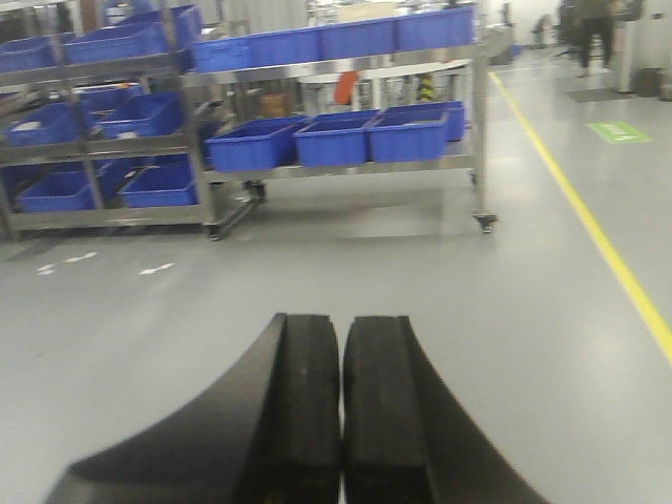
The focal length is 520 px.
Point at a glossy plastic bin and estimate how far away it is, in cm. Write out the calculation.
Location: (358, 39)
Edge pixels: (321, 43), (393, 35)
Apparent size = √((393 − 321)² + (43 − 35)²) = 72 px
Actual size ≈ 31.6 cm
Depth = focal length × actual size ÷ apparent size = 520 × 31.6 ÷ 72 = 228.2 cm
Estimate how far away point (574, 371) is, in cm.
153.0
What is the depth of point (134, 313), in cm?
221.7
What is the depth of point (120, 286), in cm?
248.0
